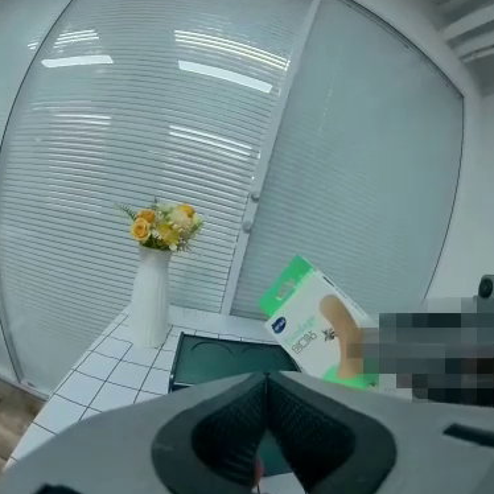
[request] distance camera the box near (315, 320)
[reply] Depth: 15.6 centimeters.
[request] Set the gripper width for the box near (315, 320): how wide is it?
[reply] About 6.9 centimeters across.
